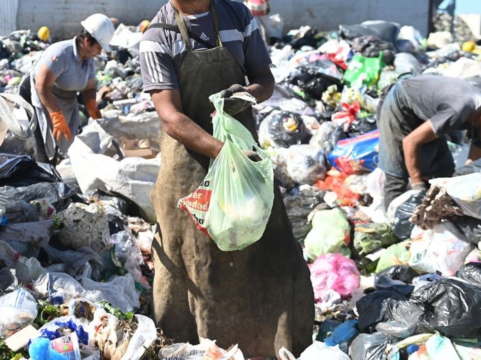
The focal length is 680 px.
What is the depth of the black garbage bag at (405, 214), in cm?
423.8
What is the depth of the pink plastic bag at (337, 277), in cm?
383.6
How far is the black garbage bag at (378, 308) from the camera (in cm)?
325.8
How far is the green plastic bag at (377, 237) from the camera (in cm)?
432.8
